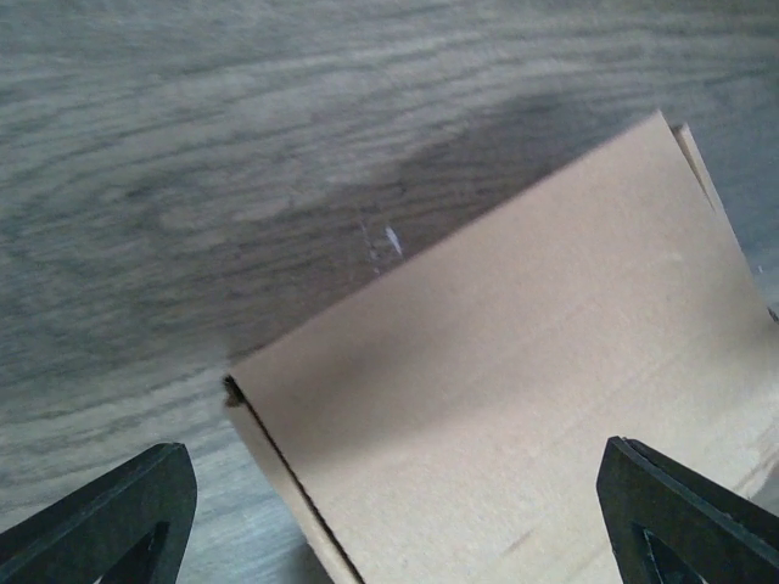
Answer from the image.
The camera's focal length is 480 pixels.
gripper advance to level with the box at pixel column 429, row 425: 39 mm.
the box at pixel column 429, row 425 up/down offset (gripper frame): Down 22 mm.
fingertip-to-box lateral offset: Right 10 mm.
